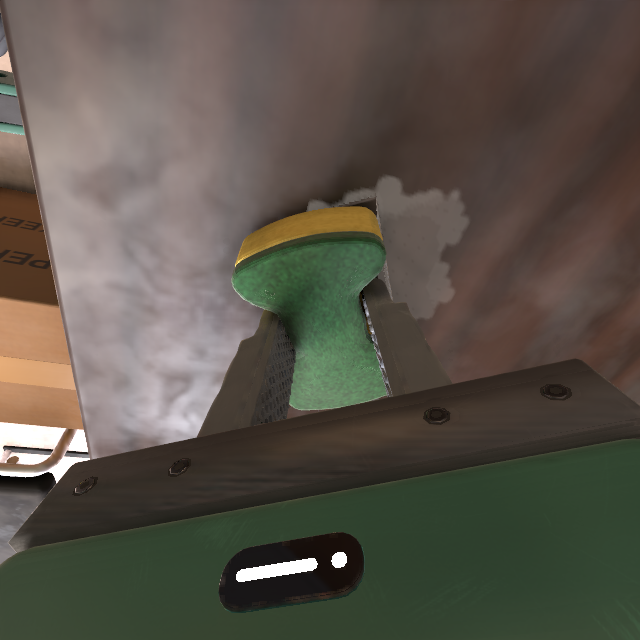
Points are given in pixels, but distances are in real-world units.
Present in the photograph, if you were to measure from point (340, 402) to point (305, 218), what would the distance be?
97 millimetres

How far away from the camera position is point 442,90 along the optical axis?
5.40 inches

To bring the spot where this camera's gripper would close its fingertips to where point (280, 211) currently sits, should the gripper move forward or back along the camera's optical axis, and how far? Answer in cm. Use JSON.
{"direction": "back", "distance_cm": 2.4}

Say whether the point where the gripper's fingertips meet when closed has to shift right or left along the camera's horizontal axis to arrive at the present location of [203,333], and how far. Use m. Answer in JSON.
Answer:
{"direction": "left", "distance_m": 0.068}

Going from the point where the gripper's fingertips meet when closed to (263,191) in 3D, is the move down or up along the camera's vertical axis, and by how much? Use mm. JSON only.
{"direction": "up", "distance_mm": 51}

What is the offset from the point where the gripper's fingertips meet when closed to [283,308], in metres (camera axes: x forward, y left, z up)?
(-0.030, 0.020, 0.001)

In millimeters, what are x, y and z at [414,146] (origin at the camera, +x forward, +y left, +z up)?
(149, -38, 71)

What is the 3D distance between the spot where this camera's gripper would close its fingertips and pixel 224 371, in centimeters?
7.9

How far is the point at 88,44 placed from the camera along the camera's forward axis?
0.122 meters

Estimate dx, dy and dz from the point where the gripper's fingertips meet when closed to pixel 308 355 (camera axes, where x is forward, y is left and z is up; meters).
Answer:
(-0.013, 0.009, -0.020)

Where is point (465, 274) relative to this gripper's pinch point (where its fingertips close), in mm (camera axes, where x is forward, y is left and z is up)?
(3, -71, 20)

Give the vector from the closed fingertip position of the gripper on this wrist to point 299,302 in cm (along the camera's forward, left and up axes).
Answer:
(-3.2, 1.3, 0.4)

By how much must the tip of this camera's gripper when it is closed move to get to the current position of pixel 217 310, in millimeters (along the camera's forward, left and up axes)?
(7, 58, 1)

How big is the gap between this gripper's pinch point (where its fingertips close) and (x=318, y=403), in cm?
4.9

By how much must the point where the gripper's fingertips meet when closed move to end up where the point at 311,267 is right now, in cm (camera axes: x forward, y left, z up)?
(-4.2, 0.7, 1.7)

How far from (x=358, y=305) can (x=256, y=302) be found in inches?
1.73

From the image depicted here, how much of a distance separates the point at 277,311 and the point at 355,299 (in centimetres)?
3.4

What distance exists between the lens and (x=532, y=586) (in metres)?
0.039

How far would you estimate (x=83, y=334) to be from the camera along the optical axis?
7.75 inches

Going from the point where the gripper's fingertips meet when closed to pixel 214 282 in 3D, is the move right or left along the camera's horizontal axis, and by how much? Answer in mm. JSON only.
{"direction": "left", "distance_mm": 56}
